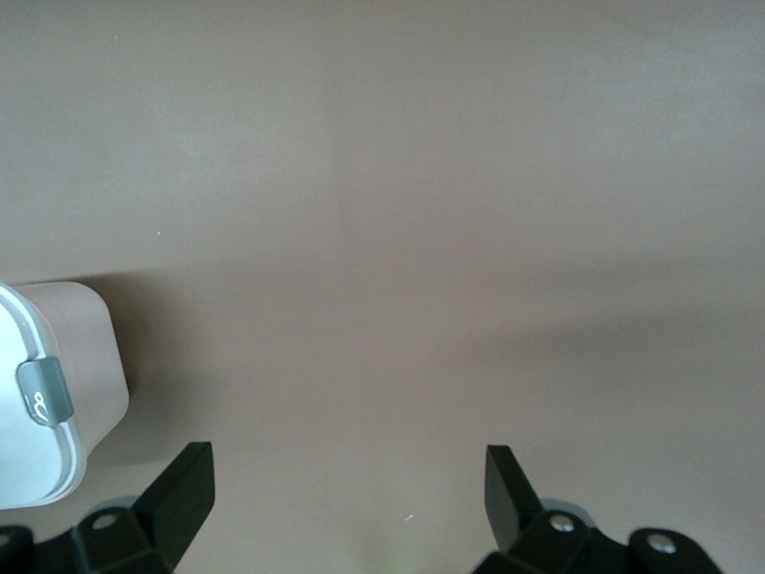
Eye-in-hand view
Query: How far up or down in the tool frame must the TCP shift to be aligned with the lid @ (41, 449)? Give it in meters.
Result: 0.127 m down.
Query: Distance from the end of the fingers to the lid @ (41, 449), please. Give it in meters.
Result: Around 0.437 m.
